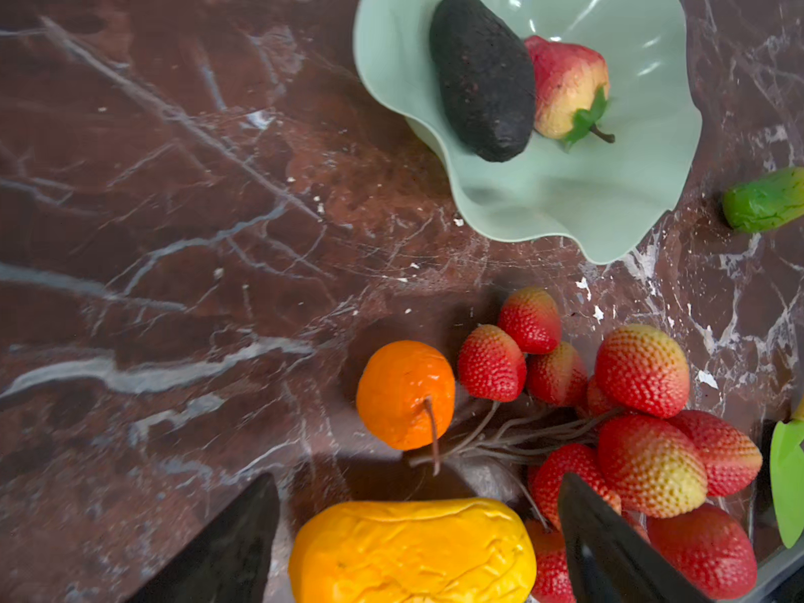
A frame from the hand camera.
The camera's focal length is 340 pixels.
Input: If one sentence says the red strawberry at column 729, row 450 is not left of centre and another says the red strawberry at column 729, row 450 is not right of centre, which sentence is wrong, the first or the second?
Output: The second
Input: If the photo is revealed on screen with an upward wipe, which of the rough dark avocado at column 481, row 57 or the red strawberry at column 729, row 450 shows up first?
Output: The red strawberry
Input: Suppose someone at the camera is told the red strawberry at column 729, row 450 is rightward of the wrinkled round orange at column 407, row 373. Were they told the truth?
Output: Yes
